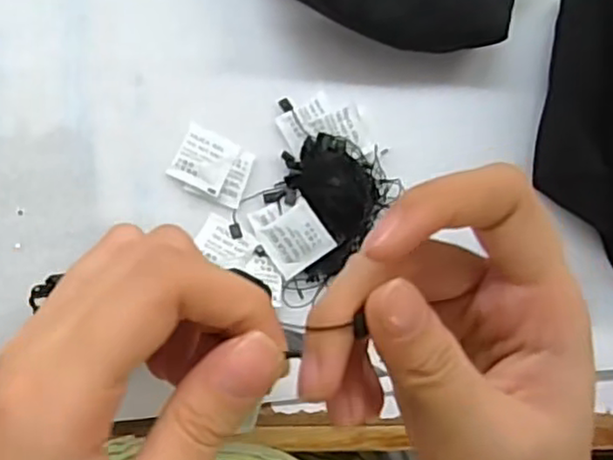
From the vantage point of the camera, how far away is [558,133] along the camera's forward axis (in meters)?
0.51

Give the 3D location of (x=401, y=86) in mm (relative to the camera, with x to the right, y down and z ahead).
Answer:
(67, -106, 514)

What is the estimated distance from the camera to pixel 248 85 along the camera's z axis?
479 millimetres

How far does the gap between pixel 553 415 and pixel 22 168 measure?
1.205ft

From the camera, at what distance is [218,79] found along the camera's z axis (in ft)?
1.56

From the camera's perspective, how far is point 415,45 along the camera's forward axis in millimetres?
463

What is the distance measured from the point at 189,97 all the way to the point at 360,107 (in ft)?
0.41

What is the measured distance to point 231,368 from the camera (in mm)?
153

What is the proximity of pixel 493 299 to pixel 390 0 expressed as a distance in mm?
312

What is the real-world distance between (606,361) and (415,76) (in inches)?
10.18

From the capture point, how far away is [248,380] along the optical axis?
0.15m

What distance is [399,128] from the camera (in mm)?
503

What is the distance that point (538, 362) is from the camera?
0.19 m

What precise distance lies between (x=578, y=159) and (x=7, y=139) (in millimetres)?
398

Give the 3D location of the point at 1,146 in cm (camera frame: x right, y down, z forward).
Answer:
(-21.0, -5.7, 42.7)

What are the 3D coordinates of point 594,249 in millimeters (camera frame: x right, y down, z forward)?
(211, 16, 529)

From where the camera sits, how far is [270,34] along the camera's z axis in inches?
19.11

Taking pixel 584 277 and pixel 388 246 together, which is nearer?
pixel 388 246

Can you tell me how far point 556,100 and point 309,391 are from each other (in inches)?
15.94

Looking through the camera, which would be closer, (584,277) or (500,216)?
(500,216)
